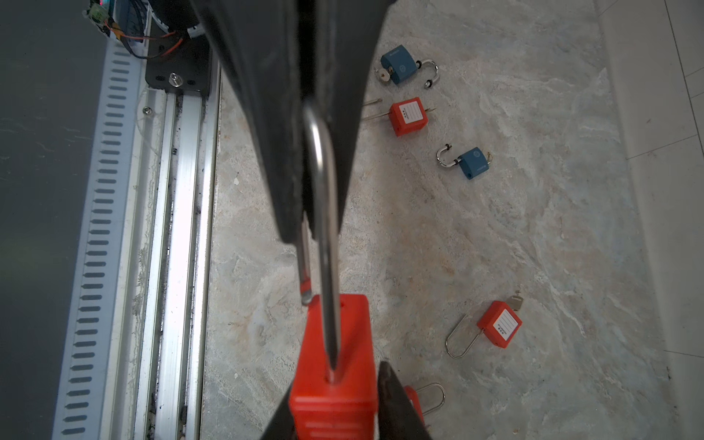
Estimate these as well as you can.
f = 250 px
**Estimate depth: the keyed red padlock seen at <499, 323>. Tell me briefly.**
The camera is 33.7 cm from the keyed red padlock seen at <499, 323>.

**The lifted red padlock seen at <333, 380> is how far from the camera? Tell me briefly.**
The lifted red padlock seen at <333, 380> sits about 6.1 cm away.

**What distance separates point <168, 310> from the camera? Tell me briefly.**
27.9 cm from the camera.

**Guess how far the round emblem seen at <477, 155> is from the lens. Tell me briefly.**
37.9 cm from the camera.

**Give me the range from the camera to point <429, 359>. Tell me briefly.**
Estimated at 33.2 cm.

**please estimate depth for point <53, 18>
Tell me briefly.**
The camera is 29.7 cm from point <53, 18>.

